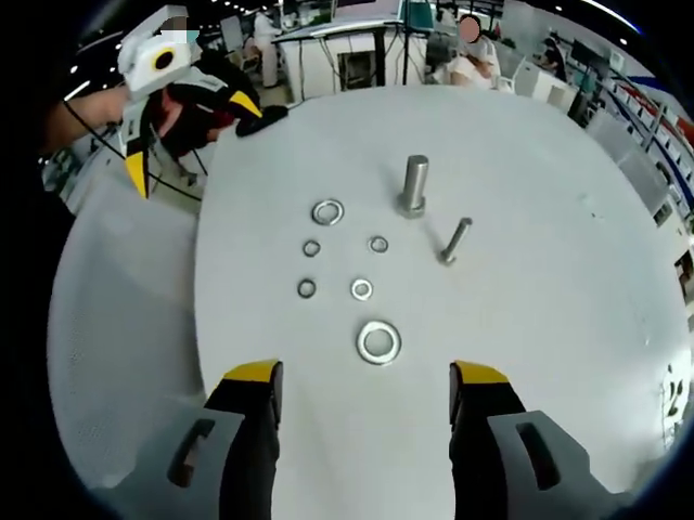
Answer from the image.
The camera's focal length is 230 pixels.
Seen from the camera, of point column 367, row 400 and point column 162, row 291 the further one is point column 162, row 291.
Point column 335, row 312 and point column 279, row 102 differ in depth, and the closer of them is point column 335, row 312.
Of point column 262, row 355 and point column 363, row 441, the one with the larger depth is point column 262, row 355.
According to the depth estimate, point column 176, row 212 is 9 inches from the camera.
